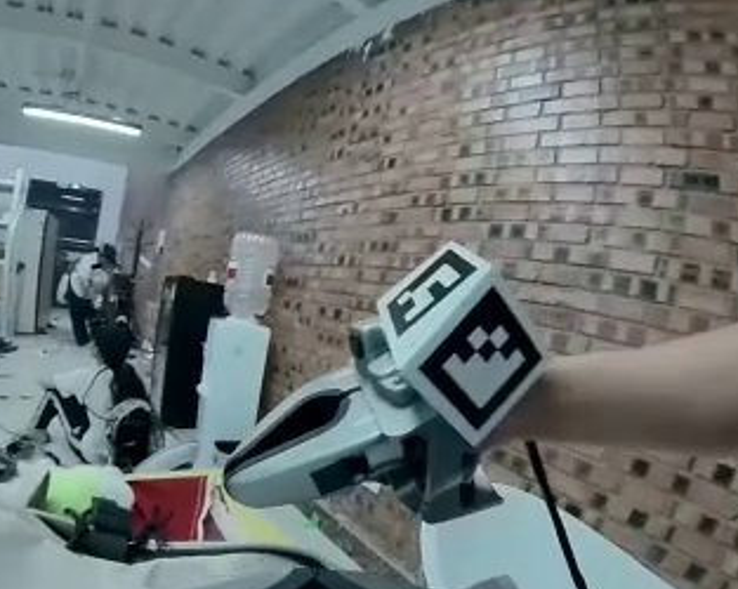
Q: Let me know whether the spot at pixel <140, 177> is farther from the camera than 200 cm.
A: yes
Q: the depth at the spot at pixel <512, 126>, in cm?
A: 119.8 cm
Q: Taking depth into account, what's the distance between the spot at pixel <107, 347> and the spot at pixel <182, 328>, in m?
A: 0.660 m
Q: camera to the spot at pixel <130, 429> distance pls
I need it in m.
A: 1.309 m
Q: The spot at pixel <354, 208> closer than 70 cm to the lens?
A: no
